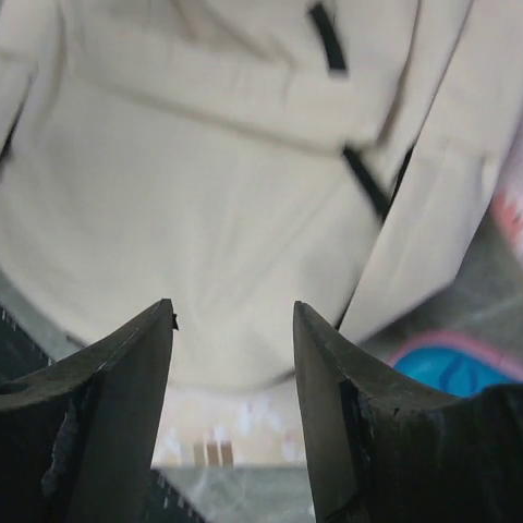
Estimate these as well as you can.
How much farther forward along the approach axis is the bag at (194,165) than the fingertips?
5.6 in.
Q: lateral offset of the bag at (194,165) from the end effector's fingertips.
Left by 1.1 in.
